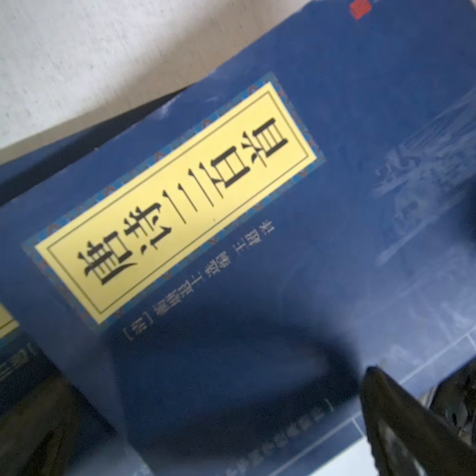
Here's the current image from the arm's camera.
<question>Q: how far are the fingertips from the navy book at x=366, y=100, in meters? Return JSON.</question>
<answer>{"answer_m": 0.108}</answer>
